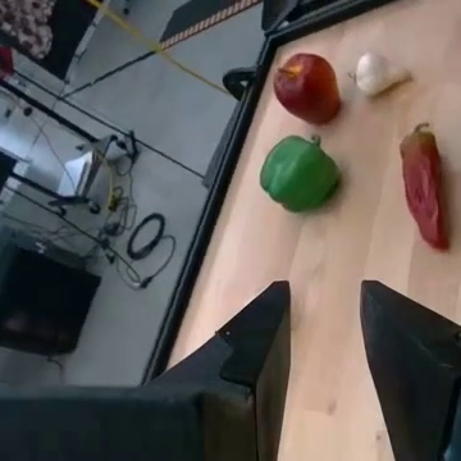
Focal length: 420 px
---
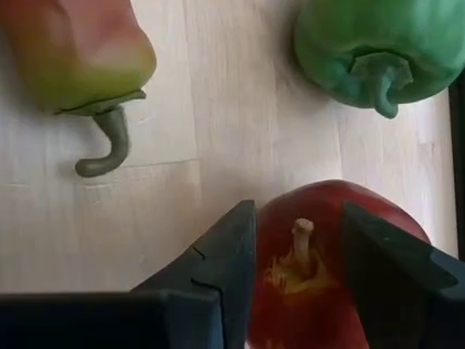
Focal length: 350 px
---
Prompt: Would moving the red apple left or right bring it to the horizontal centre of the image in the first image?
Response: left

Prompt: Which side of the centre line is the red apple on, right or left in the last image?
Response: right

